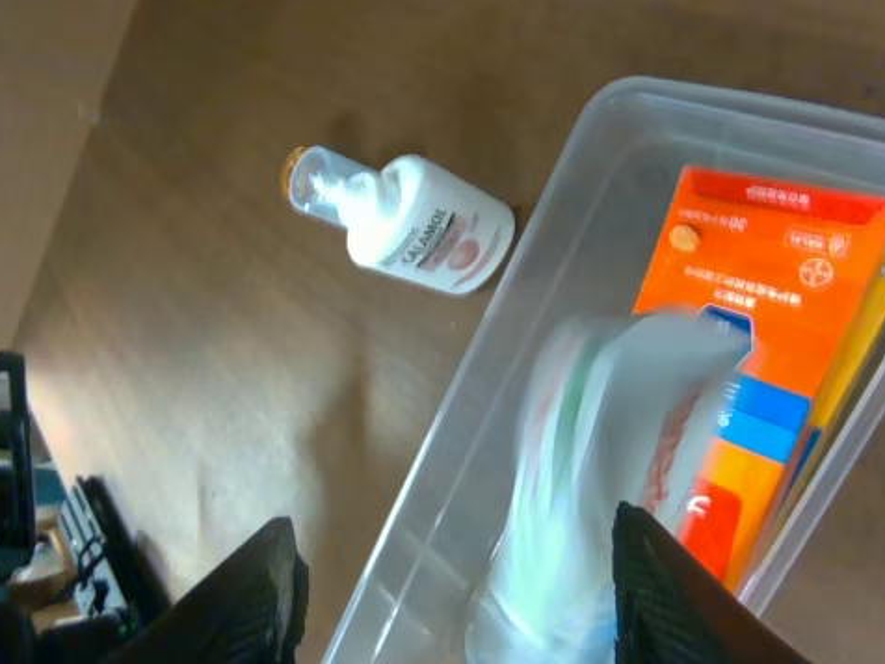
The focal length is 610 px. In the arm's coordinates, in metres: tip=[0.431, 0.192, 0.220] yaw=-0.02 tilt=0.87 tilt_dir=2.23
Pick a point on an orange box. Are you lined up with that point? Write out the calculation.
Orange box: pixel (772, 244)
Going straight down, the gripper lands at: (670, 500)
Error right in the picture ≈ 0.037 m
Error up in the picture ≈ 0.085 m
Picture right, in the arm's axes = (cos(yaw), sin(yaw)) = (cos(-0.02), sin(-0.02)) = (1.000, -0.020)
Picture up, in the arm's axes = (-sin(yaw), cos(yaw)) = (0.020, 1.000)
Move = error right × picture right + error up × picture up = 0.037 × (1.000, -0.020) + 0.085 × (0.020, 1.000) = (0.039, 0.084) m
New position = tip + move = (0.431, 0.192) + (0.039, 0.084) = (0.470, 0.276) m
Length of the move = √(0.039² + 0.084²) = 0.093 m
Lined up (within 0.02 m)? 0.093 ≥ 0.02, so no
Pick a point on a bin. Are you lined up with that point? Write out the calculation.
Bin: pixel (655, 125)
Going straight down, the gripper lands at: (670, 500)
Error right in the picture ≈ 0.002 m
Error up in the picture ≈ 0.142 m
Picture right, in the arm's axes = (cos(yaw), sin(yaw)) = (cos(-0.02), sin(-0.02)) = (1.000, -0.020)
Picture up, in the arm's axes = (-sin(yaw), cos(yaw)) = (0.020, 1.000)
Move = error right × picture right + error up × picture up = 0.002 × (1.000, -0.020) + 0.142 × (0.020, 1.000) = (0.005, 0.142) m
New position = tip + move = (0.431, 0.192) + (0.005, 0.142) = (0.436, 0.334) m
Length of the move = √(0.005² + 0.142²) = 0.142 m
Lined up (within 0.02 m)? 0.142 ≥ 0.02, so no
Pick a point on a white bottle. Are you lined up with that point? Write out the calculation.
White bottle: pixel (428, 227)
Going straight down, the gripper lands at: (670, 500)
Error right in the picture ≈ -0.116 m
Error up in the picture ≈ 0.128 m
Picture right, in the arm's axes = (cos(yaw), sin(yaw)) = (cos(-0.02), sin(-0.02)) = (1.000, -0.020)
Picture up, in the arm's axes = (-sin(yaw), cos(yaw)) = (0.020, 1.000)
Move = error right × picture right + error up × picture up = -0.116 × (1.000, -0.020) + 0.128 × (0.020, 1.000) = (-0.113, 0.130) m
New position = tip + move = (0.431, 0.192) + (-0.113, 0.130) = (0.318, 0.322) m
Length of the move = √((-0.113)² + 0.130²) = 0.172 m
Lined up (within 0.02 m)? 0.172 ≥ 0.02, so no
